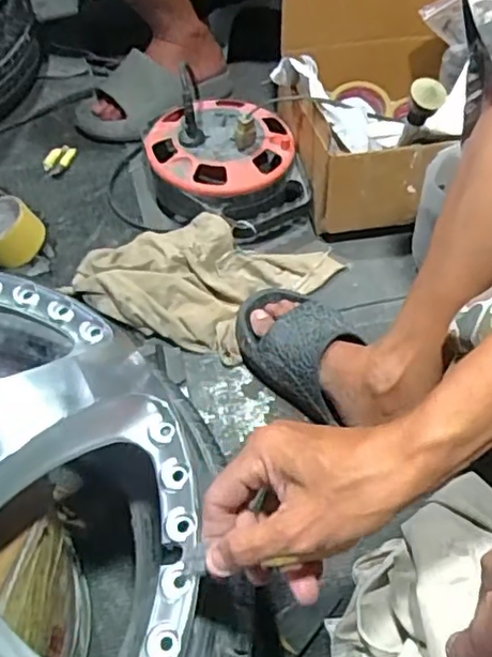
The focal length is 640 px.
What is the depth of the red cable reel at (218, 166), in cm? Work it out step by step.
Endpoints: (146, 165), (299, 165)
True span ≈ 21.5 cm
Span in pixels = 299 - 146 = 153 px
Distance from the camera = focal length * true span / span in pixels = 640 * 21.5 / 153 = 89.9 cm
